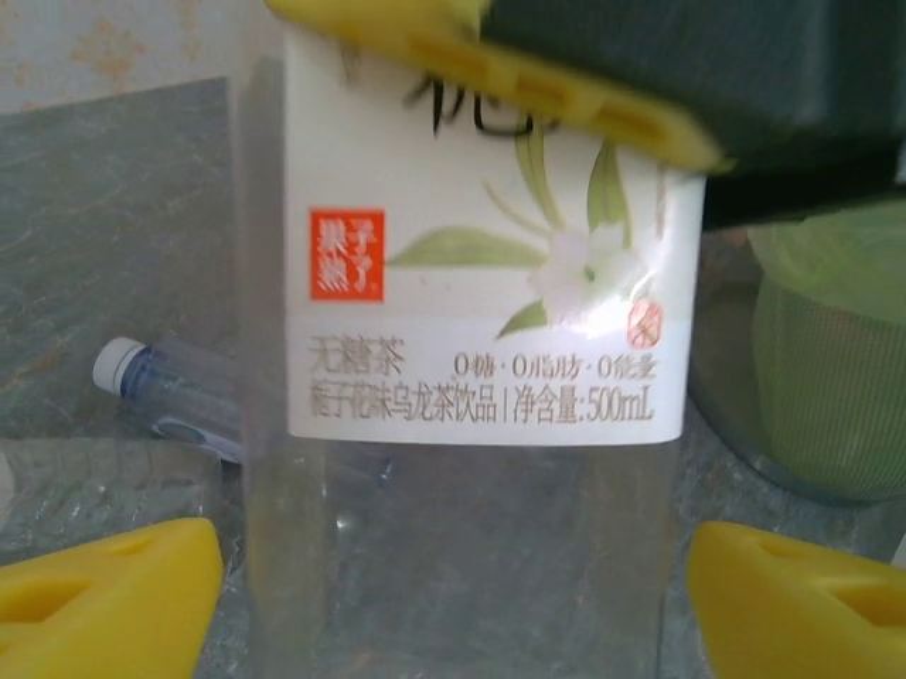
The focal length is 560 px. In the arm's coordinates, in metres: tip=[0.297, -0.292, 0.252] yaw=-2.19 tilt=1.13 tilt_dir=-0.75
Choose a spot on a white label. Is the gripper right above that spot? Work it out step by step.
White label: pixel (482, 283)
Spot straight below the gripper: below the picture
Offset right in the picture ~ -0.007 m
Offset up in the picture ~ 0.020 m
Picture right, in the arm's axes = (cos(yaw), sin(yaw)) = (cos(-2.19), sin(-2.19)) = (-0.580, -0.814)
Picture up, in the arm's axes = (-sin(yaw), cos(yaw)) = (0.814, -0.580)
Move = offset right * picture right + offset up * picture up = -0.007 * (-0.580, -0.814) + 0.020 * (0.814, -0.580) = (0.020, -0.006) m
New position = tip + move = (0.297, -0.292) + (0.020, -0.006) = (0.317, -0.298) m
Length of the move = sqrt(0.020**2 + (-0.006)**2) = 0.021 m
Lined up (within 0.02 m)? 0.021 >= 0.02, so no
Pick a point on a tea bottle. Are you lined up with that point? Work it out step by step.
Tea bottle: pixel (467, 355)
Spot straight below the gripper: below the picture
Offset right in the picture ~ -0.007 m
Offset up in the picture ~ 0.013 m
Picture right, in the arm's axes = (cos(yaw), sin(yaw)) = (cos(-2.19), sin(-2.19)) = (-0.580, -0.814)
Picture up, in the arm's axes = (-sin(yaw), cos(yaw)) = (0.814, -0.580)
Move = offset right * picture right + offset up * picture up = -0.007 * (-0.580, -0.814) + 0.013 * (0.814, -0.580) = (0.015, -0.002) m
New position = tip + move = (0.297, -0.292) + (0.015, -0.002) = (0.312, -0.294) m
Length of the move = sqrt(0.015**2 + (-0.002)**2) = 0.015 m
Lined up (within 0.02 m)? 0.015 < 0.02, so yes
